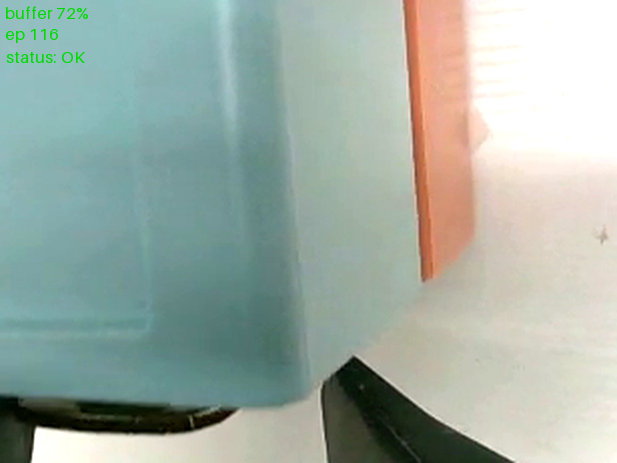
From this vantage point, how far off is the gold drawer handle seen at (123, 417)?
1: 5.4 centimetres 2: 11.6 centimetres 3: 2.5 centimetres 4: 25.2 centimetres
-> 2: 11.6 centimetres
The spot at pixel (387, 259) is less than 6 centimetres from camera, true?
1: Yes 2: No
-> 2: No
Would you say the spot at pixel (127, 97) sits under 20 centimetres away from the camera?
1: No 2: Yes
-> 2: Yes
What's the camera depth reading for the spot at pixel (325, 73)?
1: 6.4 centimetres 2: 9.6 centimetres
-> 2: 9.6 centimetres
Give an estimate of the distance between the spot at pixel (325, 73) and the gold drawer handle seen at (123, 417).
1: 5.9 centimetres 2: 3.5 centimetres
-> 1: 5.9 centimetres
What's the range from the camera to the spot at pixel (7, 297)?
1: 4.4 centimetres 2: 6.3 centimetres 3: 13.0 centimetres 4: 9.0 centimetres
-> 4: 9.0 centimetres
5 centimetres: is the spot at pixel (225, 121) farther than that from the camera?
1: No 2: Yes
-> 2: Yes
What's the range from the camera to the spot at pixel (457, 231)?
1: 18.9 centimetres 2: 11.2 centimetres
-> 1: 18.9 centimetres
